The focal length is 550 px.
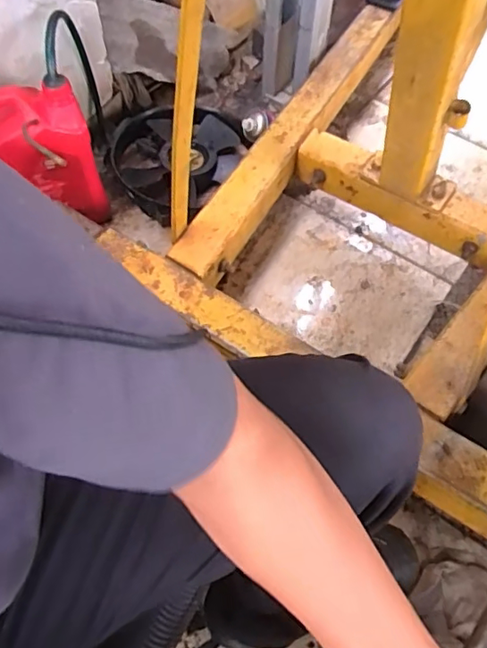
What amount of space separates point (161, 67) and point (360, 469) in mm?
1046

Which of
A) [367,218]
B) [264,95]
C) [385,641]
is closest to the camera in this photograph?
[385,641]

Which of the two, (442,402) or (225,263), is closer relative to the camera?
(442,402)

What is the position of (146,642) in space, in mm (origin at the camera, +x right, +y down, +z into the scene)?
(-90, 299, 522)

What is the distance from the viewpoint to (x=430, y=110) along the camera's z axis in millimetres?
701

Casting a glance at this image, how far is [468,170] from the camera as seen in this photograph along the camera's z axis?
1.192 meters

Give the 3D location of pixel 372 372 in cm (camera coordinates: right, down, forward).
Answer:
(10.0, 3.8, 42.4)

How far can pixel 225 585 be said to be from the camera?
641 mm

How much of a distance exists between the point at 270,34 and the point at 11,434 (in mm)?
1138

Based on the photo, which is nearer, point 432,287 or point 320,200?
point 432,287

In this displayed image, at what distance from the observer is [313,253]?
1049mm

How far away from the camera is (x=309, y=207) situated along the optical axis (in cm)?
110.8

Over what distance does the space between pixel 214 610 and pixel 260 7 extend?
1.407 metres

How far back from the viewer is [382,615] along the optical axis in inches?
12.55

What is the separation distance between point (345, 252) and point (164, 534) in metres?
0.765

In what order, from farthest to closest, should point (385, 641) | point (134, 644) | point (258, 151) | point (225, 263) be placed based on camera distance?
point (258, 151) > point (225, 263) > point (134, 644) > point (385, 641)

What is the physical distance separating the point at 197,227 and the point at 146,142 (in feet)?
1.275

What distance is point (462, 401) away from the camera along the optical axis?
0.736 metres

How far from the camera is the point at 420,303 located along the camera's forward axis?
3.262 feet

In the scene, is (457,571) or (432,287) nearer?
(457,571)

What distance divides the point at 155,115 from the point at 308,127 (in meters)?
0.334

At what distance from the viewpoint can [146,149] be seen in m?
1.156

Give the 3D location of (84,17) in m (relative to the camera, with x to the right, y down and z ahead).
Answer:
(-0.284, -0.550, 0.976)
